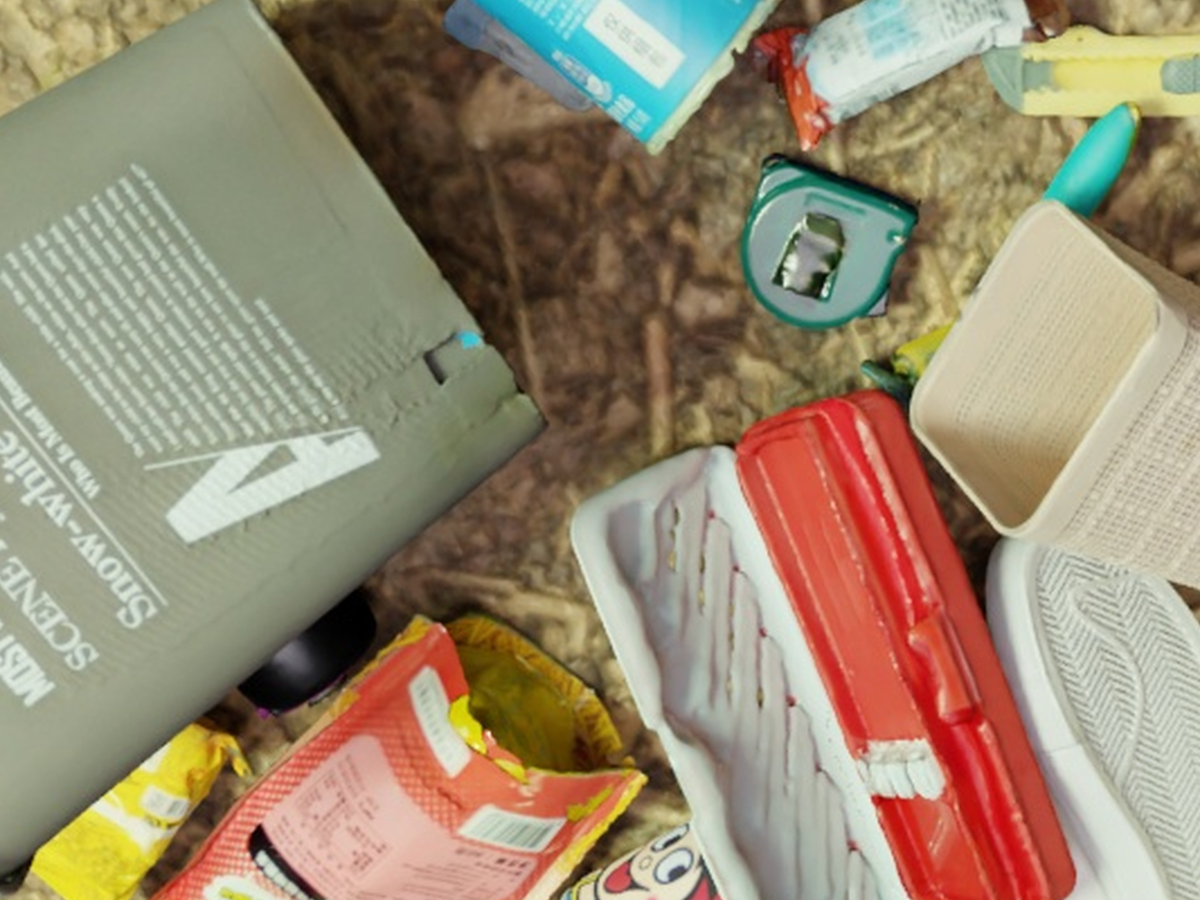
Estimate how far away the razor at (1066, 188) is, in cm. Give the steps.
Edges: (1138, 120), (879, 391)
Actual size across the line of sight ≈ 12.9 cm
Size in the image = √((1138 - 879)² + (391 - 120)²) = 375 px
Focal length ≈ 2070 px
Depth = focal length · actual size / size in the image = 2070 · 12.9 / 375 = 71.2 cm
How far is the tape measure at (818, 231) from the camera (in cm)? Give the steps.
Edges: (745, 221), (893, 278)
Actual size across the line of sight ≈ 5.5 cm
Size in the image = √((893 - 745)² + (278 - 221)²) = 159 px
Depth = focal length · actual size / size in the image = 2070 · 5.5 / 159 = 71.6 cm
